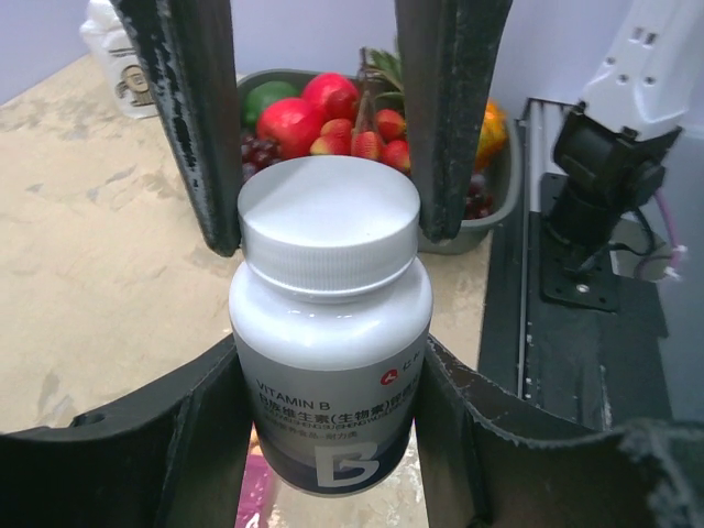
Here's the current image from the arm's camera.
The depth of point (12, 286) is 40.1 centimeters.
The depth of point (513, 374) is 36.3 centimeters.
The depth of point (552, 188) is 51.0 centimeters.
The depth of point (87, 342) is 36.5 centimeters.
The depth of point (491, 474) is 6.1 centimeters.
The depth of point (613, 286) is 41.3 centimeters.
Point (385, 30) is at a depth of 63.1 centimeters.
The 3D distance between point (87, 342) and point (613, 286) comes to 48.5 centimeters.
